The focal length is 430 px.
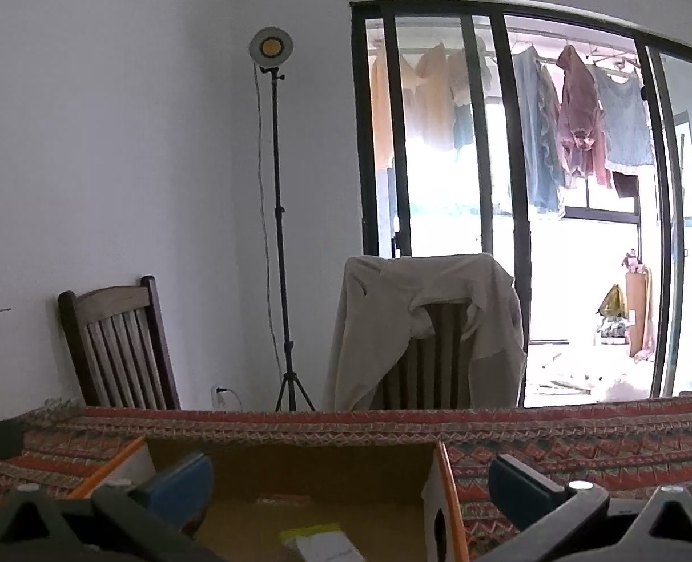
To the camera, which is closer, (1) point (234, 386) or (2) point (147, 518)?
(2) point (147, 518)

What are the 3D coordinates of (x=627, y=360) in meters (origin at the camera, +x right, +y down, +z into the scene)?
(2.436, 0.584, 3.042)

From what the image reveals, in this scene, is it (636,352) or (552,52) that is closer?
(552,52)

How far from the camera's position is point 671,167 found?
1.796 m

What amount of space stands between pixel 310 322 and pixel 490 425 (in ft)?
4.717

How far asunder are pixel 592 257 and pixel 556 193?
1405 mm

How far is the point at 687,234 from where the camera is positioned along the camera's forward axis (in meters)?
1.897

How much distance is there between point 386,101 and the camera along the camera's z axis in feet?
6.551

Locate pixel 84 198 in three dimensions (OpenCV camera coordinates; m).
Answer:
(-0.662, -0.240, 0.932)

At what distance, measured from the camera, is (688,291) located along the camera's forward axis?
190.2 centimetres

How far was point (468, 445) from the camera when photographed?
1.660ft

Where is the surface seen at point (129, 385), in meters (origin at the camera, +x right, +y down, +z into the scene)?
(-0.575, 0.256, 0.998)

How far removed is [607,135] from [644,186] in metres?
1.000

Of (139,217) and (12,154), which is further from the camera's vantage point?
(139,217)

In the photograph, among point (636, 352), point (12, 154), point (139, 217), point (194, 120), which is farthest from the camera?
point (636, 352)

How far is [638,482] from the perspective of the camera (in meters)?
0.358

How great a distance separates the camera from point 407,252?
1994 millimetres

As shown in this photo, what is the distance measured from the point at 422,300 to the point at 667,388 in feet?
6.166

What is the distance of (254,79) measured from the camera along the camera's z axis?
6.264 feet

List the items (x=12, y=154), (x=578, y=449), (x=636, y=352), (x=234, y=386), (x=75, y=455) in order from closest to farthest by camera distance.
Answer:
(x=578, y=449) < (x=75, y=455) < (x=12, y=154) < (x=234, y=386) < (x=636, y=352)

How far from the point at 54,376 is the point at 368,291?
0.847m

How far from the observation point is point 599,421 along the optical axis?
20.93 inches

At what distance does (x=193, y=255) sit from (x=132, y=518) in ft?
5.190
